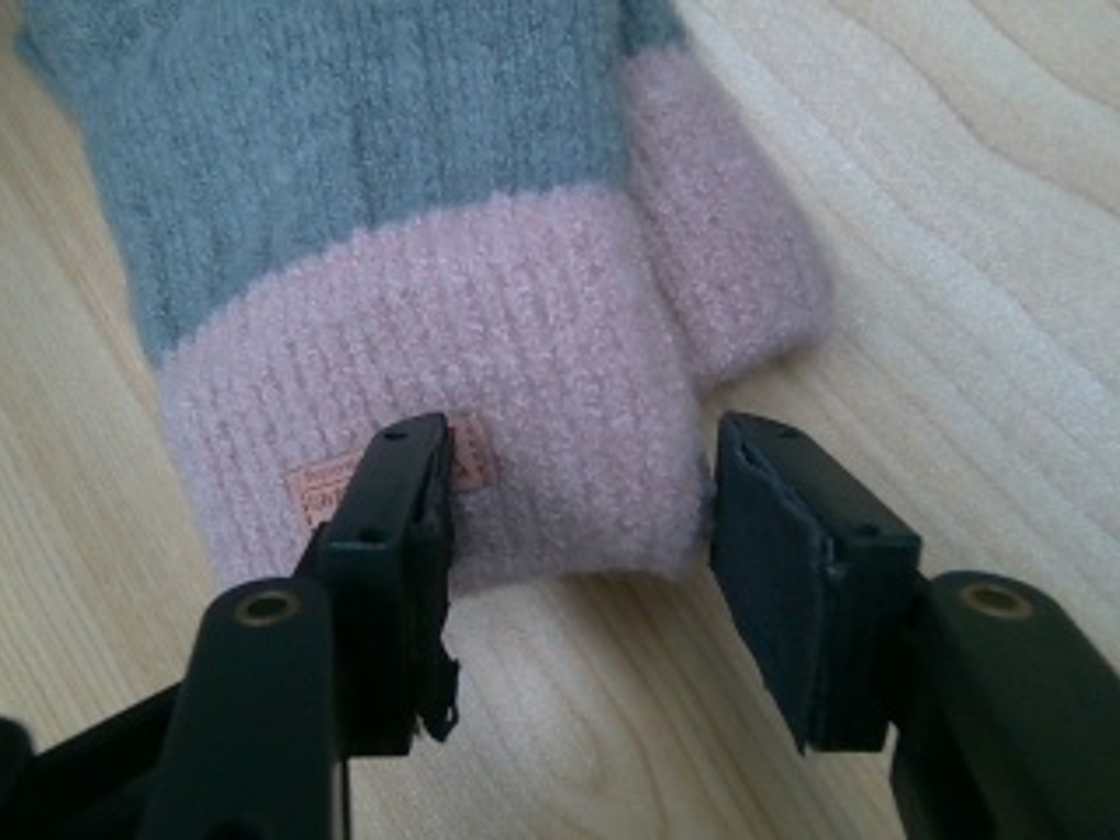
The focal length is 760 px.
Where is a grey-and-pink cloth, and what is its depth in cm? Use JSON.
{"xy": [453, 218], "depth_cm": 11.4}
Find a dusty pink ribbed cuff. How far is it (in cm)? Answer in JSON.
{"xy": [477, 309], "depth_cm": 9.3}
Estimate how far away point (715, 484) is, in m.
0.095
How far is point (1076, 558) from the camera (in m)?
0.111
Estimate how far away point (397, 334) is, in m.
0.095
